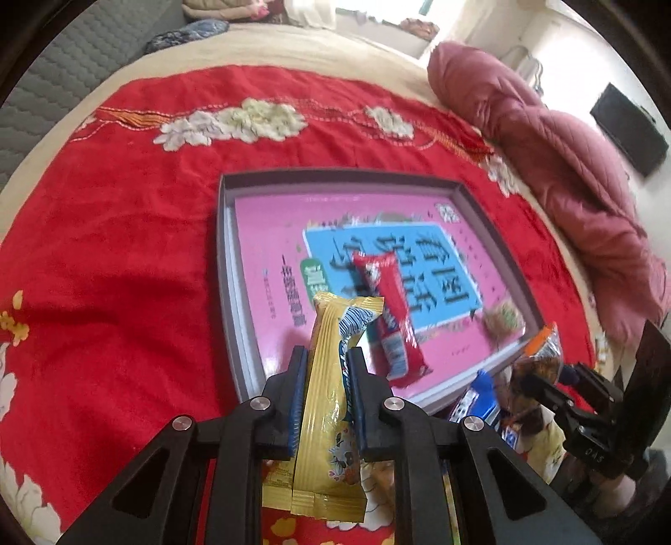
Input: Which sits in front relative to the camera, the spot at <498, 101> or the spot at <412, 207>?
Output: spot at <412, 207>
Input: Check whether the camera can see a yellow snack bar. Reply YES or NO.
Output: YES
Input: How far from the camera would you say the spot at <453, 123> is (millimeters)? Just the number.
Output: 420
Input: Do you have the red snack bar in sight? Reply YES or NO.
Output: YES
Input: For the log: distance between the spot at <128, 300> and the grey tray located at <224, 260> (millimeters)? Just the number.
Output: 83
